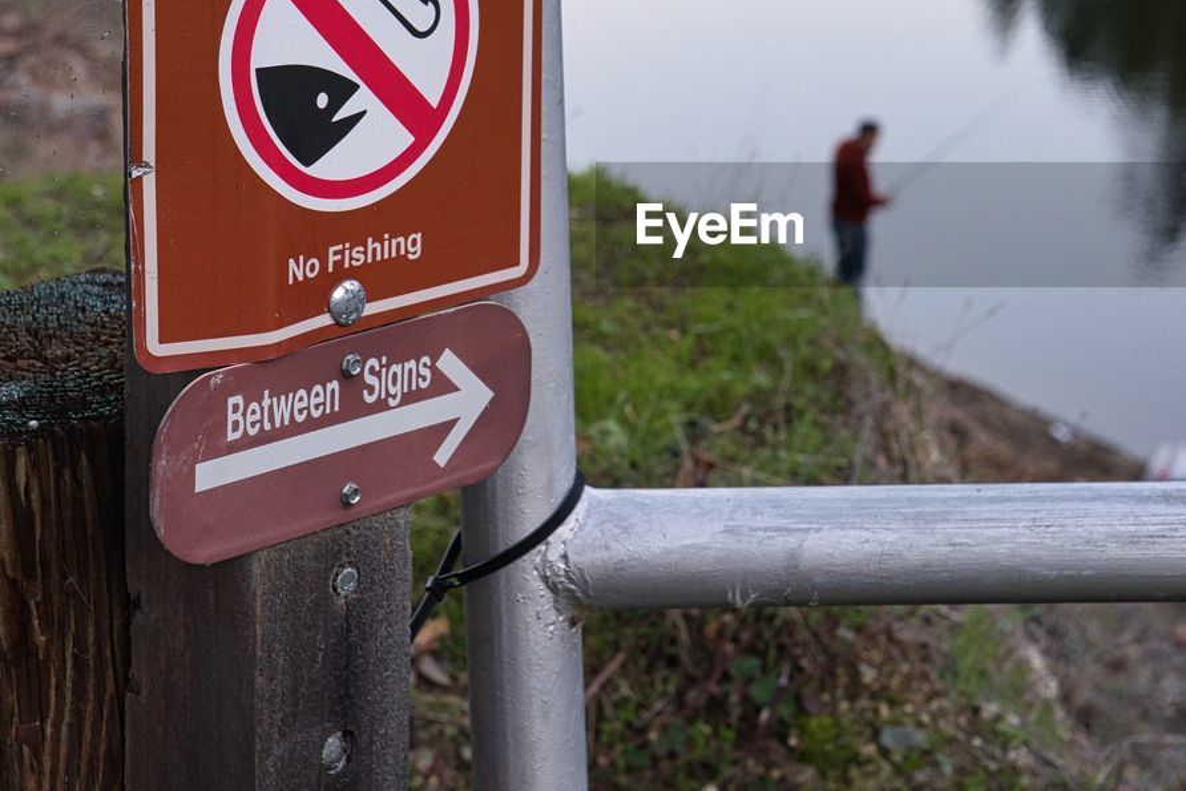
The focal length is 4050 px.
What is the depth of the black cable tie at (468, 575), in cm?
246.5
